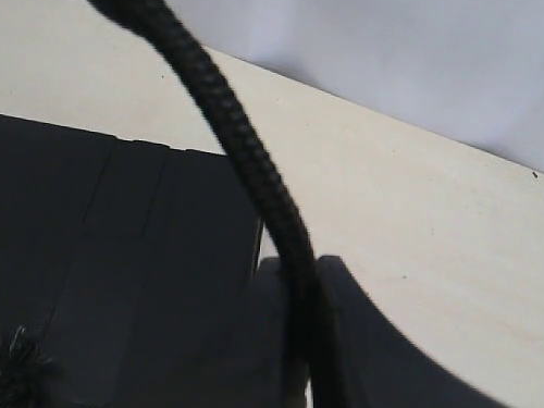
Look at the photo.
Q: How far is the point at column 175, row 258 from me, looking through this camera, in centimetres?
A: 34.5 cm
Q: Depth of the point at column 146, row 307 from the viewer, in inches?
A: 12.8 in
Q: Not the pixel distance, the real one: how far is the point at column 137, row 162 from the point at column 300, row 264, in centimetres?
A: 29.3 cm
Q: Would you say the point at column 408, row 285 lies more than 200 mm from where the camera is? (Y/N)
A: Y
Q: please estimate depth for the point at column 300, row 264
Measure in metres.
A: 0.106 m
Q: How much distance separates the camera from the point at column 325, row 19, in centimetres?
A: 46.8 cm
